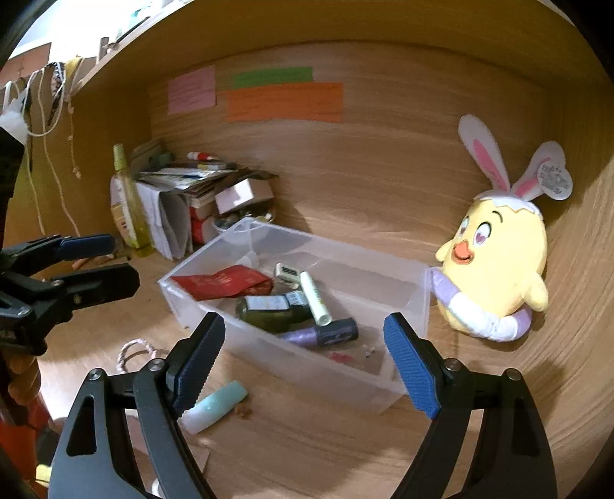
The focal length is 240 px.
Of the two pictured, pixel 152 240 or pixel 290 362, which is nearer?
pixel 290 362

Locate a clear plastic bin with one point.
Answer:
(376, 386)

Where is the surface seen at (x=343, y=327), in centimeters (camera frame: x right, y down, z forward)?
(4.2, 7.5, 23.5)

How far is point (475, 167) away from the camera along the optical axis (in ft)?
0.83

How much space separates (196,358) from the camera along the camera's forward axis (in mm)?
79

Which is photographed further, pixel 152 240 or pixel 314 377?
pixel 152 240

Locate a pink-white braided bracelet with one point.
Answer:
(132, 351)

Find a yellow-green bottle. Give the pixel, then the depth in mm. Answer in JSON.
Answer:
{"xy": [128, 200], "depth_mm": 324}

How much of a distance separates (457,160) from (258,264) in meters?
0.34

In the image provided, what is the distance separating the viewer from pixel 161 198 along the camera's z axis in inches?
12.18

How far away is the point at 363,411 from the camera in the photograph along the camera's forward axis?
0.18 meters

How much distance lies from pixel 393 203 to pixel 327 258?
5.55 inches

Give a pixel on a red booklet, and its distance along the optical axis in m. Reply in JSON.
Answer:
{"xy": [222, 282], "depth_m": 0.263}

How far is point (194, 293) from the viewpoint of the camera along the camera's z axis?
0.21 metres

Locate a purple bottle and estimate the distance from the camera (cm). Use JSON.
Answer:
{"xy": [322, 334], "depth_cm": 23.2}

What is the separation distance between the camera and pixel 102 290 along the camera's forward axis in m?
0.09

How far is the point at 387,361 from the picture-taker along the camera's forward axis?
22.5 cm

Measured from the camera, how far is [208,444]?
0.15 metres

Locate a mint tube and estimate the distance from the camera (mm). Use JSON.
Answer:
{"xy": [213, 407], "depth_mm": 172}

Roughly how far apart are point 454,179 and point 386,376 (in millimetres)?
277

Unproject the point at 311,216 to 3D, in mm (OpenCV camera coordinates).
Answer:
(14, -67, 409)

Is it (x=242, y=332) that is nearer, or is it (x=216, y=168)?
(x=242, y=332)

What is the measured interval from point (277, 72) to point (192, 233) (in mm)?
314
